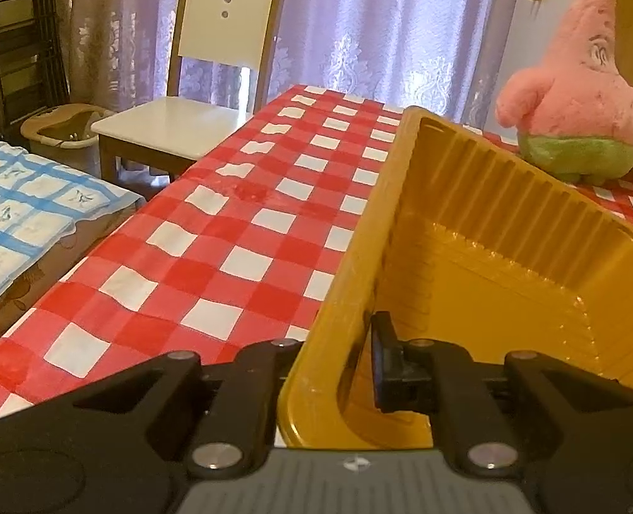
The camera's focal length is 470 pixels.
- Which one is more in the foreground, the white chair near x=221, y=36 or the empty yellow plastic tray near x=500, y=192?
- The empty yellow plastic tray
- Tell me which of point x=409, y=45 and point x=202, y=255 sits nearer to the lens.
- Point x=202, y=255
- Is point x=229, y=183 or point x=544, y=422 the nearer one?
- Point x=544, y=422
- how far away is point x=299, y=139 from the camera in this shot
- 469 mm
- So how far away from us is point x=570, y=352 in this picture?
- 261 mm
